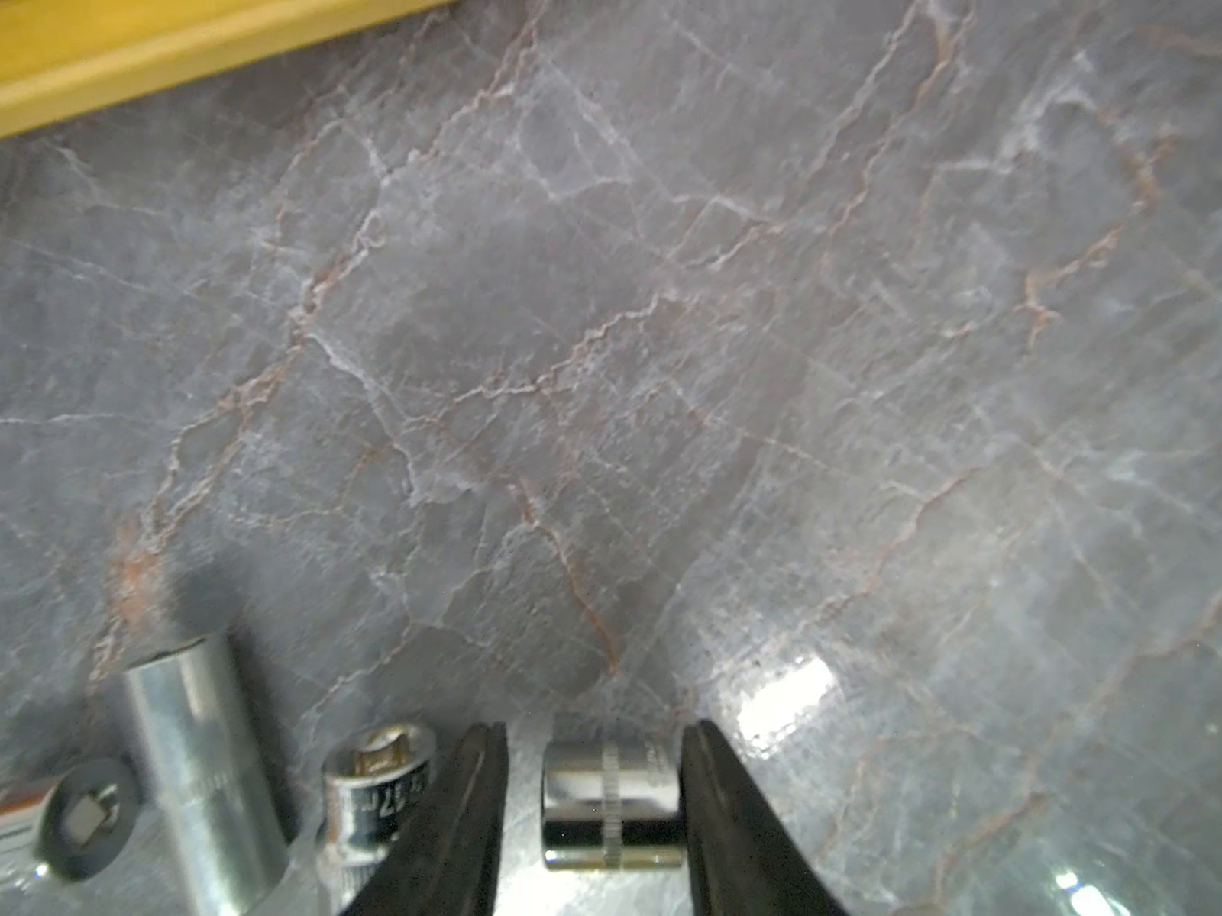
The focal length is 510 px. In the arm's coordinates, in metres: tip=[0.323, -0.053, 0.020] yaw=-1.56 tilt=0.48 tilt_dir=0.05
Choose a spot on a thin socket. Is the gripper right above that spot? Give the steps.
Thin socket: pixel (187, 707)
Going straight down, the gripper lands at: (595, 746)
Offset right in the picture ≈ -0.076 m
Offset up in the picture ≈ 0.008 m
Picture right, in the arm's axes = (cos(yaw), sin(yaw)) = (cos(-1.56), sin(-1.56)) = (0.011, -1.000)
Picture up, in the arm's axes = (-sin(yaw), cos(yaw)) = (1.000, 0.011)
Move = offset right * picture right + offset up * picture up = -0.076 * (0.011, -1.000) + 0.008 * (1.000, 0.011) = (0.007, 0.076) m
Goal = tip + move = (0.323, -0.053) + (0.007, 0.076) = (0.330, 0.023) m
Length of the move = sqrt(0.007^2 + 0.076^2) = 0.076 m
Lined up (within 0.02 m)? 0.076 >= 0.02, so no
